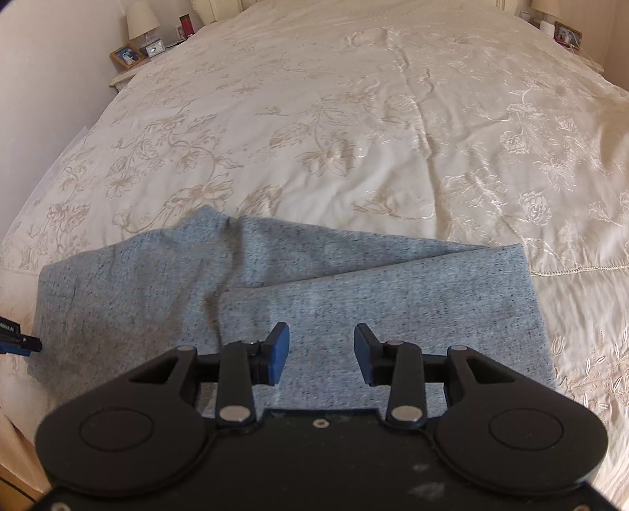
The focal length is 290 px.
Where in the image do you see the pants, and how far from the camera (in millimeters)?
(354, 291), 237 millimeters

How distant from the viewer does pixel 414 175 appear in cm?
31.7

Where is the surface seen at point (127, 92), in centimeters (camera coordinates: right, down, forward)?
(-66.7, -59.0, 70.3)

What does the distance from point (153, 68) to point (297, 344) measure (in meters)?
1.17

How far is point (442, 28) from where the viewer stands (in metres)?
0.69

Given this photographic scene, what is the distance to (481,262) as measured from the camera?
24.0 centimetres

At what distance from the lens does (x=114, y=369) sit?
0.21 m

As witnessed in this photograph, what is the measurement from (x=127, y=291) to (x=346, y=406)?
0.790 feet

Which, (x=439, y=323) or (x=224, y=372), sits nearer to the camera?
(x=224, y=372)

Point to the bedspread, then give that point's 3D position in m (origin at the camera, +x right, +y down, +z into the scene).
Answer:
(354,98), at (0.051, -0.273, 0.422)

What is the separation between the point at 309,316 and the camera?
0.23 meters

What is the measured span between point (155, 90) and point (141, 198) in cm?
53.2

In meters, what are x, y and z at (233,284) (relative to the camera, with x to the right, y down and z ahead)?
(-0.078, 0.017, 0.247)

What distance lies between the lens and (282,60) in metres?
0.57

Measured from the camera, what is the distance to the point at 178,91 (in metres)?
0.56

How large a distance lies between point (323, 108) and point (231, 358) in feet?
1.41

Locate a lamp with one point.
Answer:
(142, 23)

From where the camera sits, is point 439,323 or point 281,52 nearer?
point 439,323

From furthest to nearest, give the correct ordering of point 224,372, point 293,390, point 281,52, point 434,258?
point 281,52
point 434,258
point 293,390
point 224,372

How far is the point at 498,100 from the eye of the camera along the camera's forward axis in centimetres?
40.0
